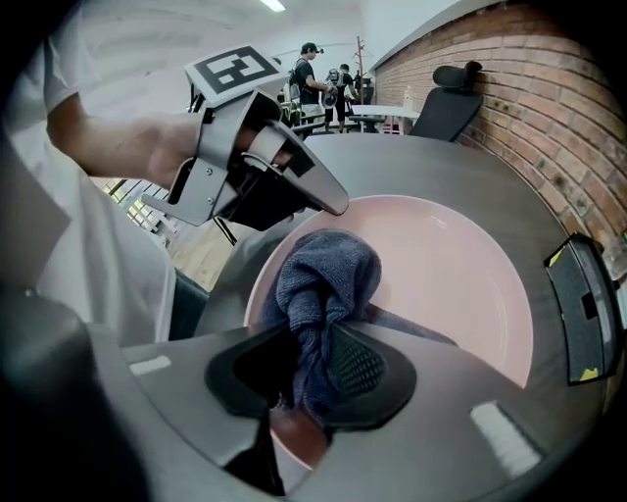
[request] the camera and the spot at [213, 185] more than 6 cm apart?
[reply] yes
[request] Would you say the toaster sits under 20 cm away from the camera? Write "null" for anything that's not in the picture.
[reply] null
